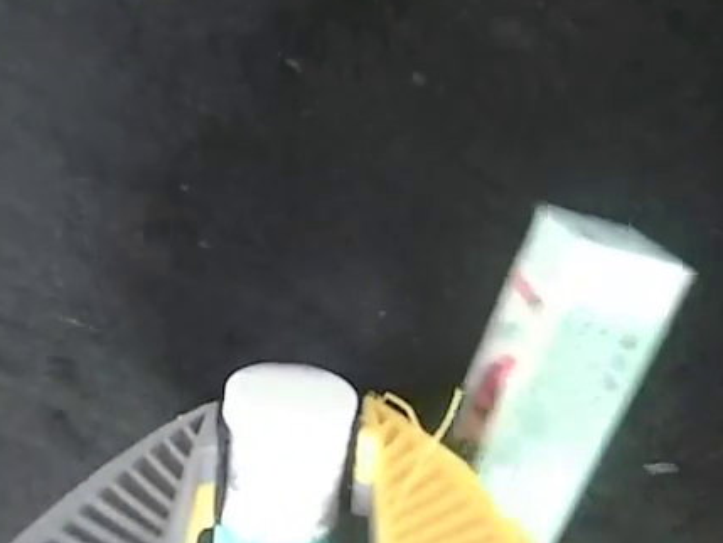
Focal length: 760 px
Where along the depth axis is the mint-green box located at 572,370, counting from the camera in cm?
11.0
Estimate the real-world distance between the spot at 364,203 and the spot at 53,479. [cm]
7.2
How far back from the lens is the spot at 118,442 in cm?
12.6
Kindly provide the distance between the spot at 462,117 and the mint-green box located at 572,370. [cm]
3.8
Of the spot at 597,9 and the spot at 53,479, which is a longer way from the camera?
spot at 53,479
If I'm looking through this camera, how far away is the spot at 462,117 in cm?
11.0
